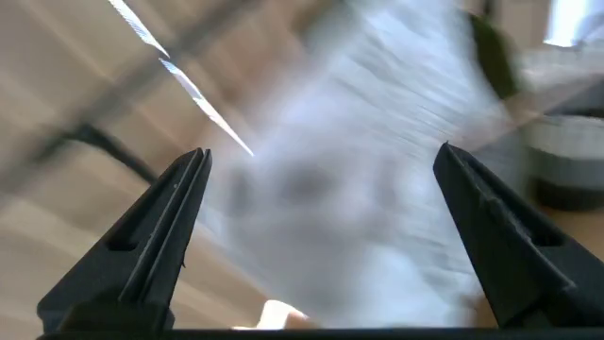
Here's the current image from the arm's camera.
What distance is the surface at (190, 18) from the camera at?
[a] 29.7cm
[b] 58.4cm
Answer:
[b]
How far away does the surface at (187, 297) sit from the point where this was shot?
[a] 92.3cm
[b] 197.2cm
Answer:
[a]
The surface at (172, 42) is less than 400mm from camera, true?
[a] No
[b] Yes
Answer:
[a]
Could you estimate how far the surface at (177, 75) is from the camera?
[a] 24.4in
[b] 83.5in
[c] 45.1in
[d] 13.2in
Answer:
[a]
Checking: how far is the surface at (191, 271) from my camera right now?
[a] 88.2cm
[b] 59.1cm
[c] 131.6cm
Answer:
[a]
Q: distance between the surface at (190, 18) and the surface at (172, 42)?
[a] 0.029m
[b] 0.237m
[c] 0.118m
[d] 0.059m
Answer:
[d]
